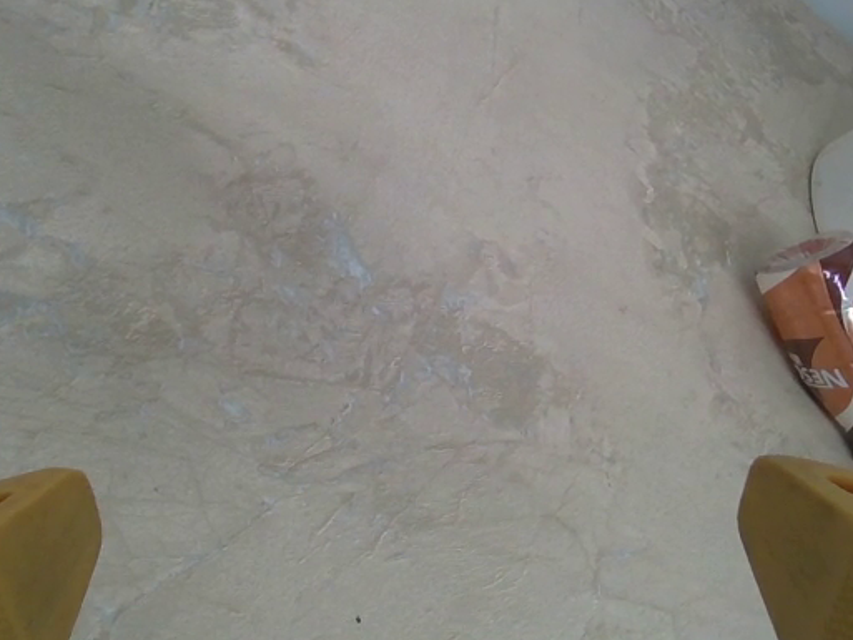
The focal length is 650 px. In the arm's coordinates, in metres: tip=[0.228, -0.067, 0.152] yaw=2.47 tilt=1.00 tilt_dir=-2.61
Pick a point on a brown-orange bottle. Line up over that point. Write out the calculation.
Brown-orange bottle: at (847, 354)
Going straight down, the gripper lands at: (191, 530)
Offset right in the image ≈ 0.328 m
Offset up in the image ≈ 0.095 m
Image right, in the arm's axes = (cos(yaw), sin(yaw)) = (cos(2.47), sin(2.47)) = (-0.783, 0.622)
Image up, in the arm's axes = (-sin(yaw), cos(yaw)) = (-0.622, -0.783)
Move = offset right × image right + offset up × image up = 0.328 × (-0.783, 0.622) + 0.095 × (-0.622, -0.783) = (-0.316, 0.130) m
New position = tip + move = (0.228, -0.067) + (-0.316, 0.130) = (-0.088, 0.063) m
Distance to move = √((-0.316)² + 0.130²) = 0.342 m
Lined up before the move (within 0.02 m)? 0.342 ≥ 0.02, so no
